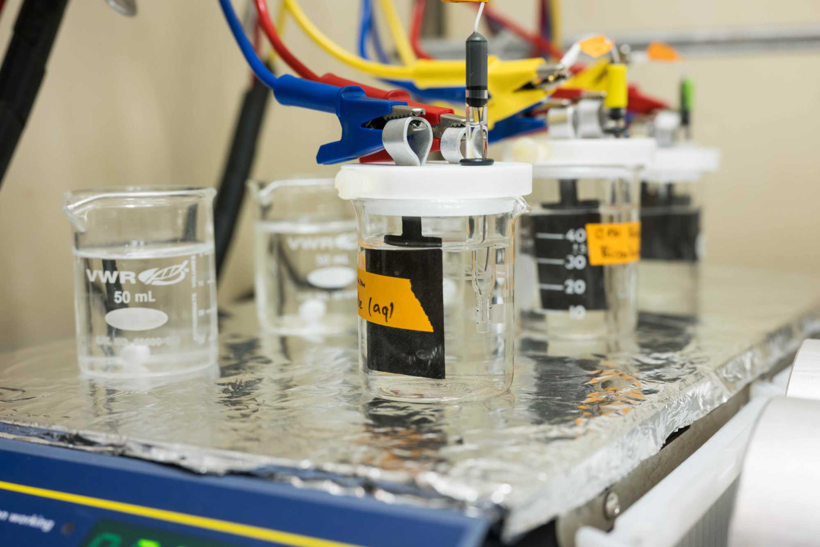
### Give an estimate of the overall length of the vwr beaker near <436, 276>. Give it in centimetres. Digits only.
6.3

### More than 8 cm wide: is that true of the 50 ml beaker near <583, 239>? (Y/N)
N

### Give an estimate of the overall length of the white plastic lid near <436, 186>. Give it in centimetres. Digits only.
5.0

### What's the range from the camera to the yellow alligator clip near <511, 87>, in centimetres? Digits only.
40.6

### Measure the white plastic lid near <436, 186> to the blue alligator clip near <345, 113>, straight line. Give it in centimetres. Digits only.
5.1

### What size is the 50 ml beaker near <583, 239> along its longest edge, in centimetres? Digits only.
6.7

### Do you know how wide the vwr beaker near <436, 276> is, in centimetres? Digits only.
4.2

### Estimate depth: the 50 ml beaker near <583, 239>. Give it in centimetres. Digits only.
41.4

